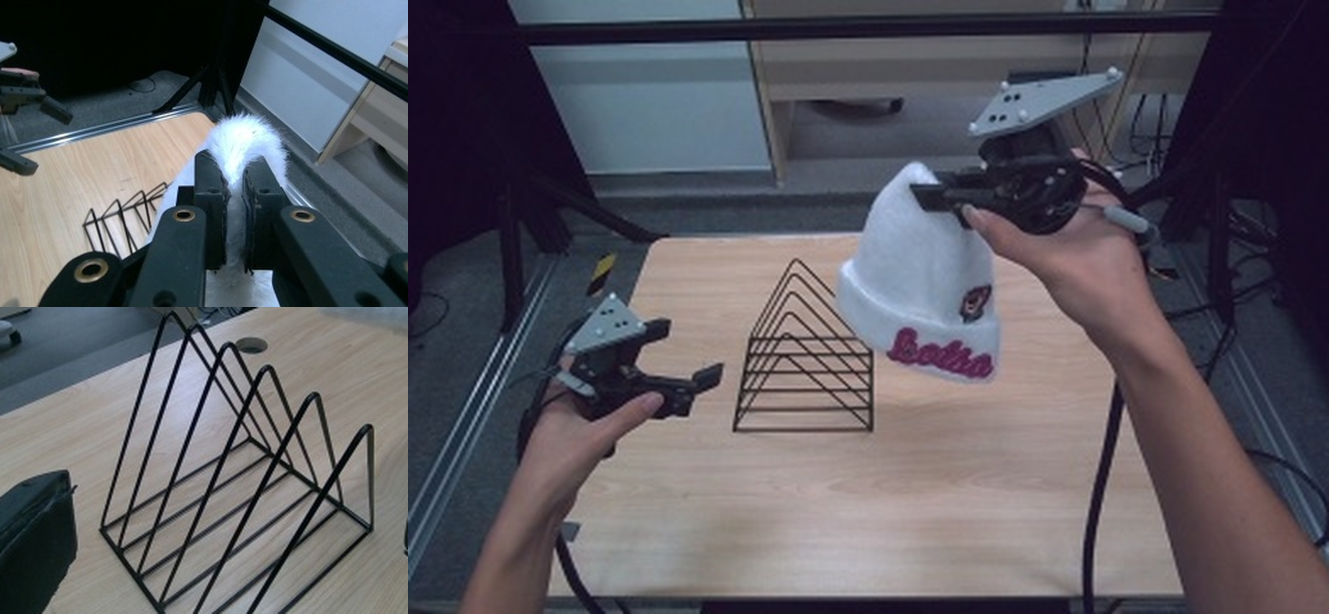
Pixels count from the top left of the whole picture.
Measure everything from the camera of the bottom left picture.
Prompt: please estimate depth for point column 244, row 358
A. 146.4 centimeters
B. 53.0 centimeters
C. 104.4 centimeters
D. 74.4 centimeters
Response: B.

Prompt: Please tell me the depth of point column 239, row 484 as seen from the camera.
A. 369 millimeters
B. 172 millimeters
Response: A.

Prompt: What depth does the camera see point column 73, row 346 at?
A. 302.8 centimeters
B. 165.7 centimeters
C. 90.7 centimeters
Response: B.

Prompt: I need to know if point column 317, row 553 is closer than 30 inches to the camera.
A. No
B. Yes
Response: B.

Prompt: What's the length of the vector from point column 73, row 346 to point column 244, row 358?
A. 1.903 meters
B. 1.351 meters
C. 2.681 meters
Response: B.

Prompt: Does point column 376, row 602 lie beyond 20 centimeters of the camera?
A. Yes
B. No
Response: A.

